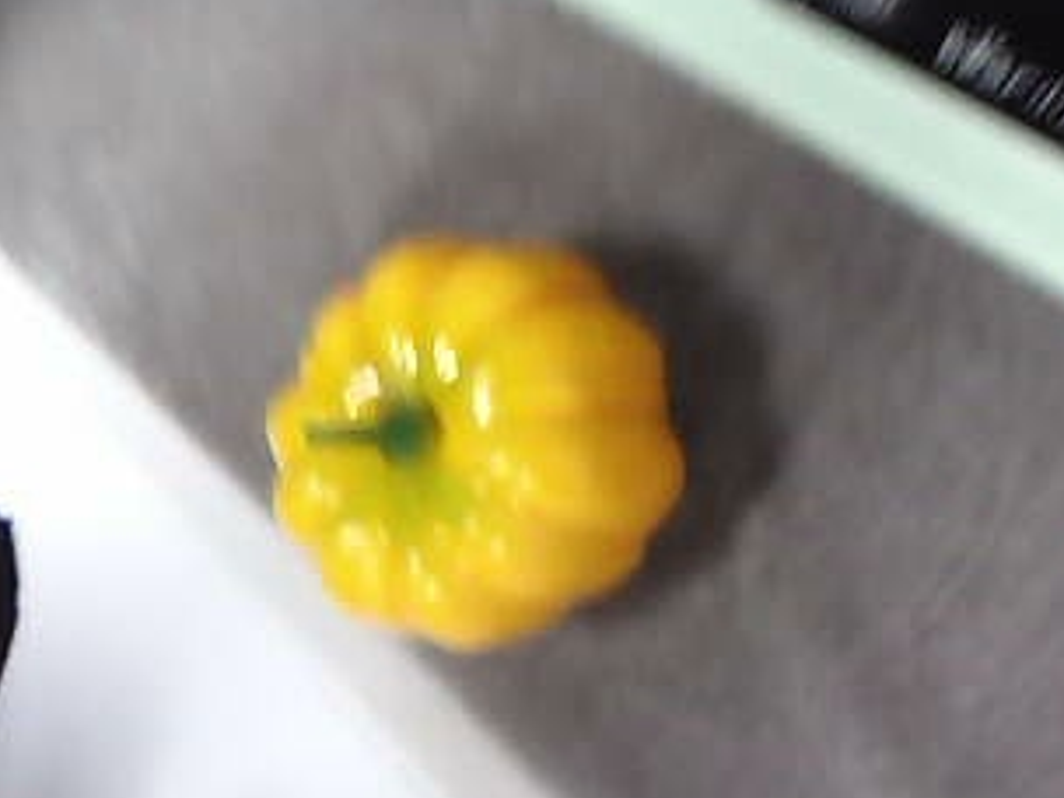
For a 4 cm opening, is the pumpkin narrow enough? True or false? False
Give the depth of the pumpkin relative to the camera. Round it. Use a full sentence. In this image, the depth of the pumpkin is roughly 30 cm.
